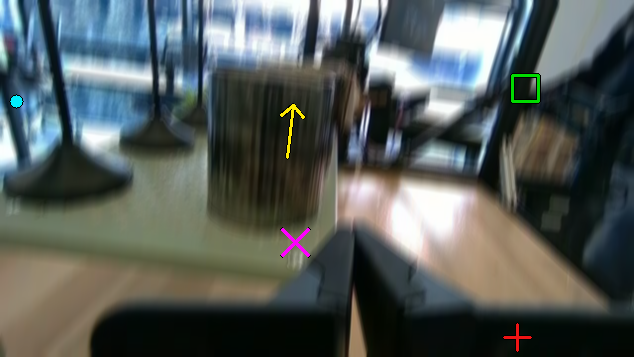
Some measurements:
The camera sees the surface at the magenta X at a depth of 188 mm.
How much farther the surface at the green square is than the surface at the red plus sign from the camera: 640 mm.
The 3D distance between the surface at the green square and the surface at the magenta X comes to 704 mm.
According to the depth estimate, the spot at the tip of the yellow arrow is 168 mm from the camera.
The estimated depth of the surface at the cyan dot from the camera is 2429 mm.
